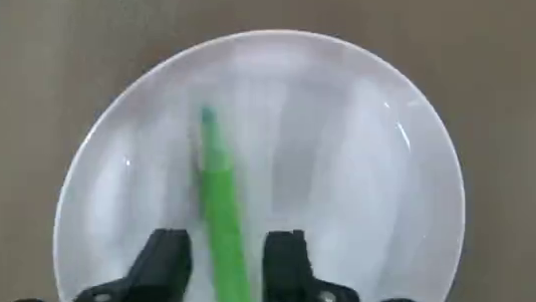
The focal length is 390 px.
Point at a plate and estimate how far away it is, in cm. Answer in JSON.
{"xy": [380, 173], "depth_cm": 18.4}
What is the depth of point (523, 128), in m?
0.201
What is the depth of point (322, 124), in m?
0.176
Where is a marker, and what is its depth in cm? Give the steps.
Location: (223, 224)
Edge pixels: (208, 235), (241, 230)
Span in pixels = √((241 - 208)² + (235 - 230)²) = 33 px
True span ≈ 1.5 cm
Depth = focal length · true span / span in pixels = 390 · 1.5 / 33 = 17.7 cm
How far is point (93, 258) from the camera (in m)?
0.166
